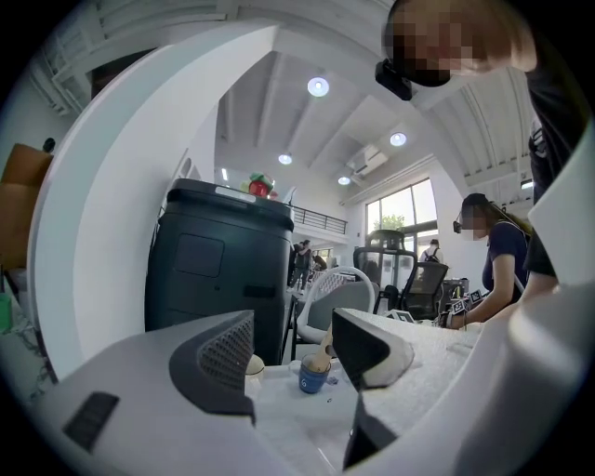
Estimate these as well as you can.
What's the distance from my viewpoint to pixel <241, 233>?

Roughly 46.3 cm.

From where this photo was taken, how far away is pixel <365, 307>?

Roughly 59.9 cm.

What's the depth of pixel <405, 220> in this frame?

Roughly 449.7 cm.

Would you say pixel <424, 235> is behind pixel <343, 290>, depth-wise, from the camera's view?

Yes.

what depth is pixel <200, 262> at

Roughly 39.2 cm.

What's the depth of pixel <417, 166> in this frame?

Roughly 349.3 cm.

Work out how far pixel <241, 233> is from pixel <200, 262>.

Roughly 16.5 cm.

